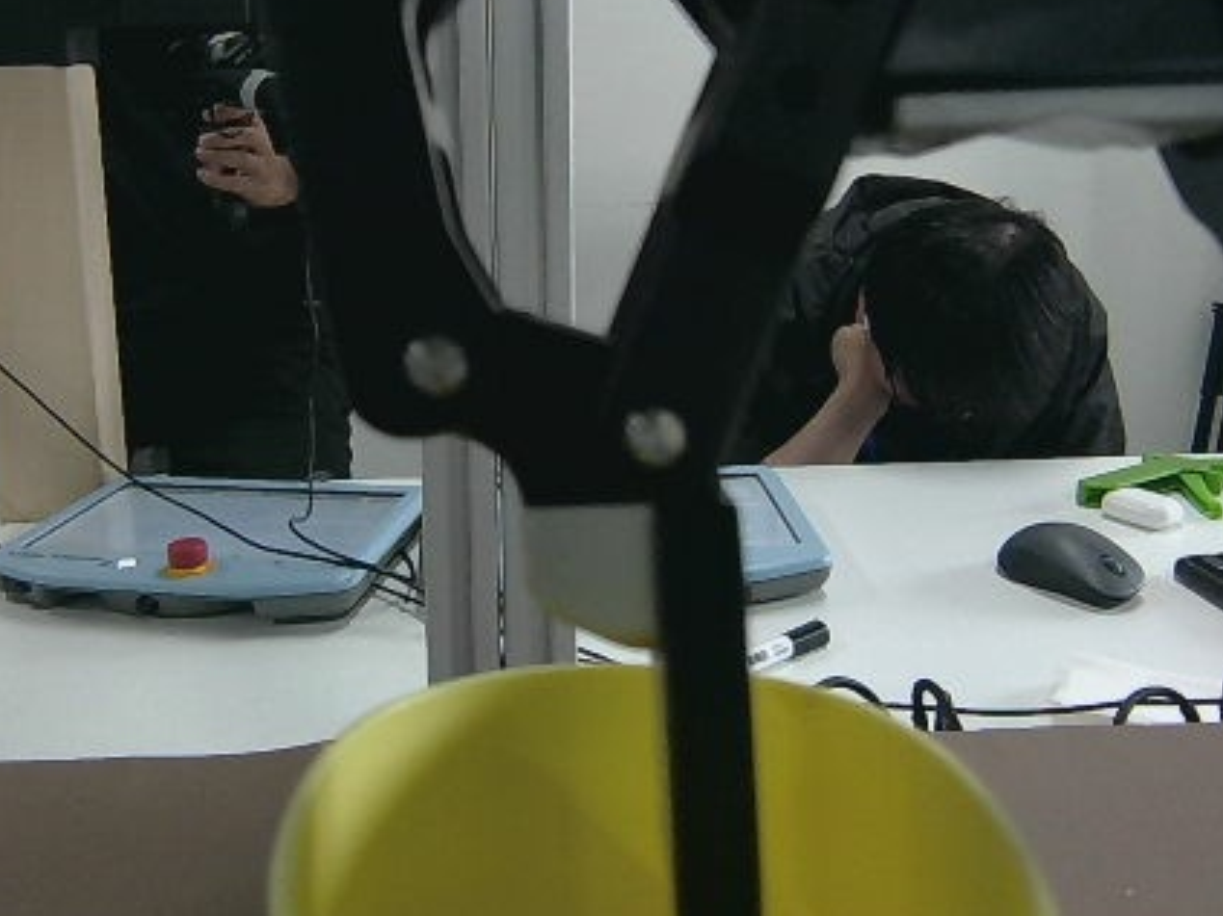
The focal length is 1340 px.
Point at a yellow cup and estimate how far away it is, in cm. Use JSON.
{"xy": [475, 842], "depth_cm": 15.0}
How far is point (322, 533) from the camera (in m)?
1.06
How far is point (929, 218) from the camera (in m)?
1.32
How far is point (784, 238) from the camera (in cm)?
12.0
